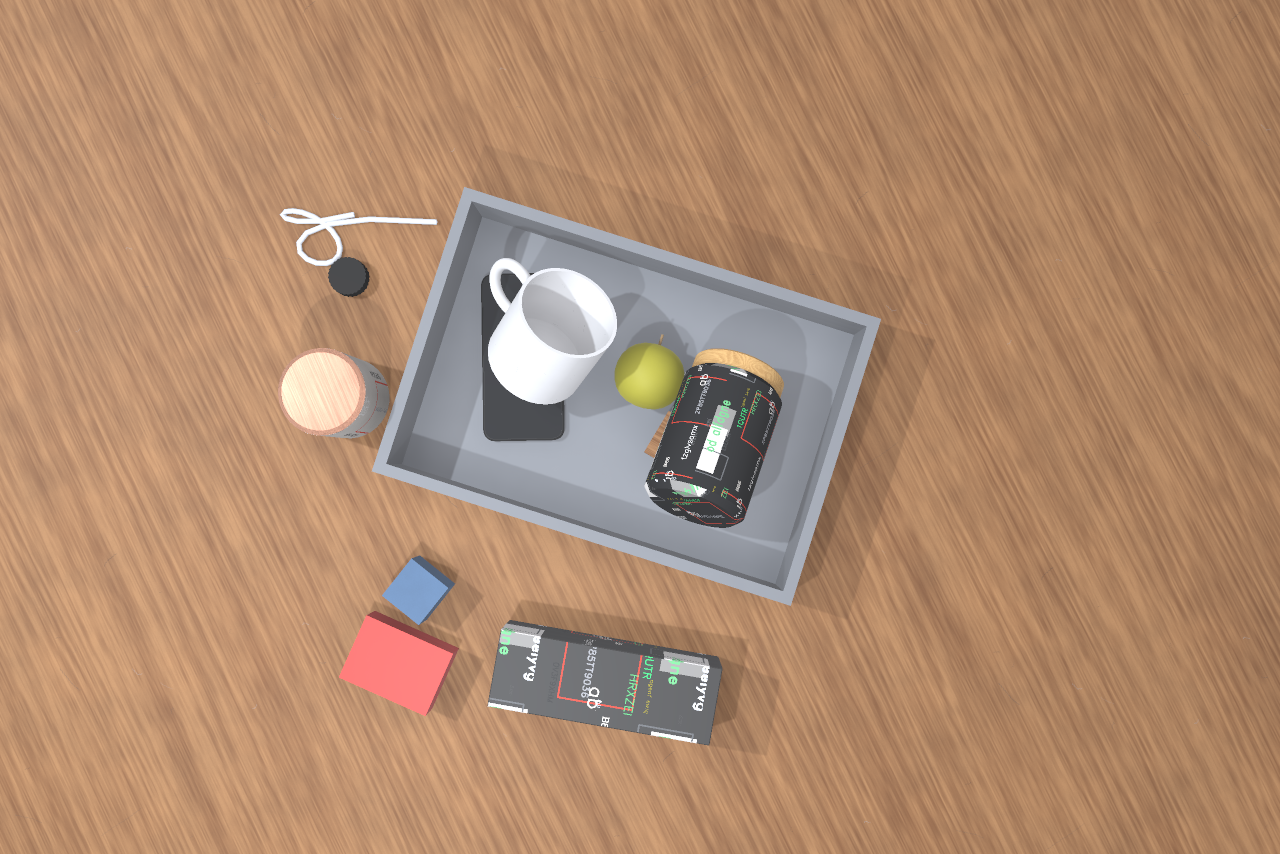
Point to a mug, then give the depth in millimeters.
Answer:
(557, 322), 1187 millimeters

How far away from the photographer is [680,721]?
1123 mm

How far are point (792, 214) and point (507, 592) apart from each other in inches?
17.21

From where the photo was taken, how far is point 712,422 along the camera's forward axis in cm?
109.3

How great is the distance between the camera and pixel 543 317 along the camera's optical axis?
118.5 centimetres

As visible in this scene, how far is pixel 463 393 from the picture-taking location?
1.20 meters

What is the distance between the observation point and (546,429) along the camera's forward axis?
119.4cm

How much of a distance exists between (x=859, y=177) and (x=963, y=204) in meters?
0.10

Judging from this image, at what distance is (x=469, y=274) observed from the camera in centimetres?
120.8

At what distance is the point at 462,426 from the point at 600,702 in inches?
11.10

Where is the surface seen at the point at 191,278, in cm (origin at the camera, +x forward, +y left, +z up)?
(121.3, 41.6, 13.8)

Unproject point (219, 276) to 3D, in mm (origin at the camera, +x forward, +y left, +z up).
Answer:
(1213, 390, 140)

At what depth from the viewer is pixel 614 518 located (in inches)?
47.22

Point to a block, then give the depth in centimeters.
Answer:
[398,662], 116.3 centimeters

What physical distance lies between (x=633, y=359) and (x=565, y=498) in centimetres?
15.0

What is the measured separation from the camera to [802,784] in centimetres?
119.3
